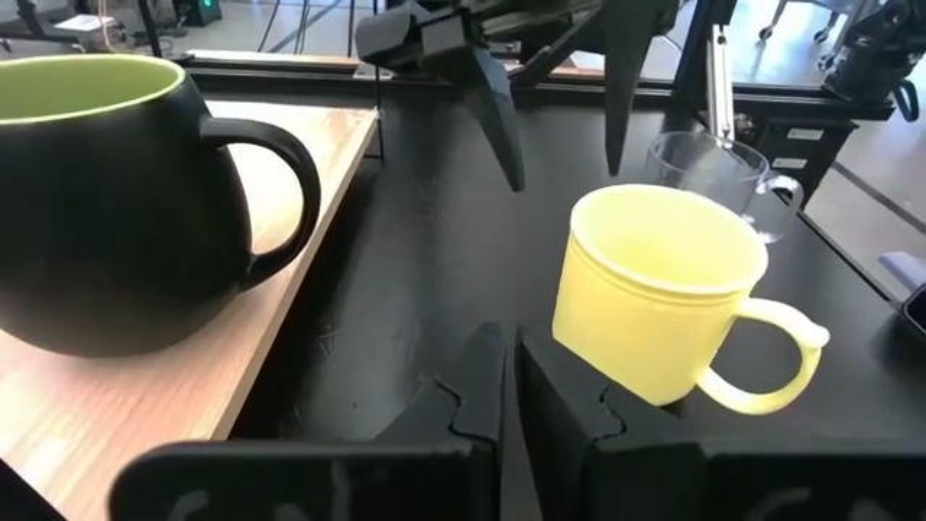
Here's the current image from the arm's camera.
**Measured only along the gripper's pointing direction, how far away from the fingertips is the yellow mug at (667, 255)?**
12.6 cm.

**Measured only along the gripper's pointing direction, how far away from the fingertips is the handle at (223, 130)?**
9.5 cm.

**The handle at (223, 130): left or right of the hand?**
Left.

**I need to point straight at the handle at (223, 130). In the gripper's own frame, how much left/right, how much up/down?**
10.7 cm left, 4.3 cm up.

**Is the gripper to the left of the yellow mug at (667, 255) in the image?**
Yep.

